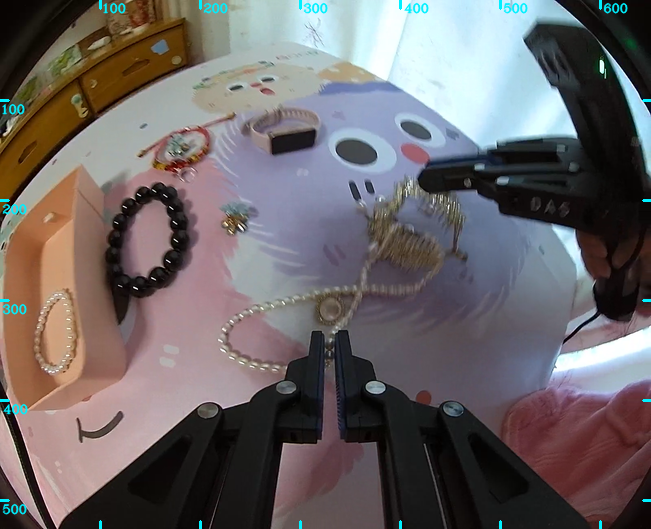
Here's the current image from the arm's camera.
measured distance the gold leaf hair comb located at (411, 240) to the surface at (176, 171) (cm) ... 20.3
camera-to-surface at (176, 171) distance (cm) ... 17.9
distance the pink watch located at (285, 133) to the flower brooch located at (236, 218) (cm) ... 8.4
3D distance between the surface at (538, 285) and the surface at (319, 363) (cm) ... 25.4
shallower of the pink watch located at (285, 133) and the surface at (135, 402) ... surface at (135, 402)
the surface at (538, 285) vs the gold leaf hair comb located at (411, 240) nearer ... gold leaf hair comb located at (411, 240)
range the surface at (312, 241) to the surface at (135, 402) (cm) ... 17.1
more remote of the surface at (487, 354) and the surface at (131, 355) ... surface at (487, 354)
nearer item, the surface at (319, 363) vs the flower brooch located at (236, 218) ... surface at (319, 363)
